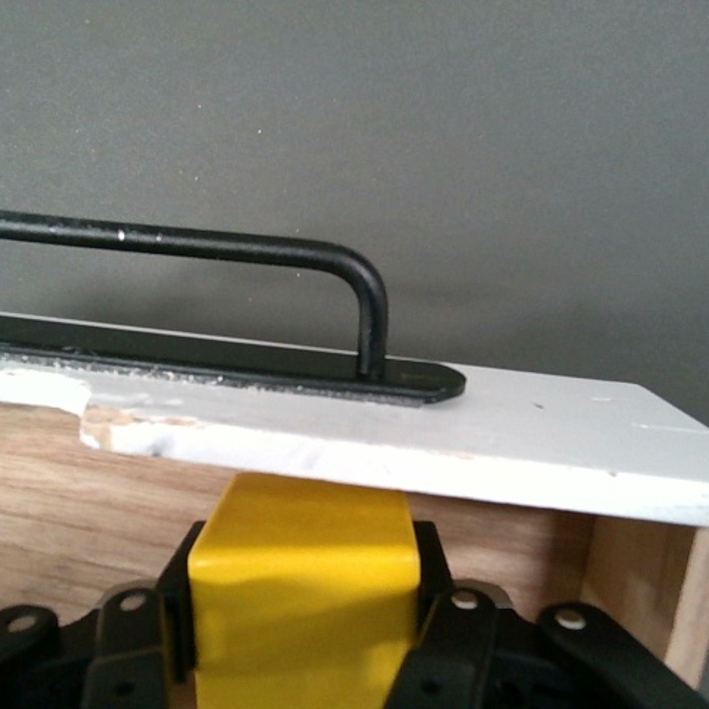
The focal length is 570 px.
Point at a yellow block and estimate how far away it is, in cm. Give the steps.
Position in the image: (303, 567)
Endpoints: (192, 591), (415, 591)
Apparent size = 415 − 192 = 223 px
Actual size ≈ 4.7 cm
Depth = focal length × actual size ÷ apparent size = 570 × 4.7 ÷ 223 = 12.0 cm
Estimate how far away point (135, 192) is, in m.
0.28
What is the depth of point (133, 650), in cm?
9.9
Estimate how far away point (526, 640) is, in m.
0.11
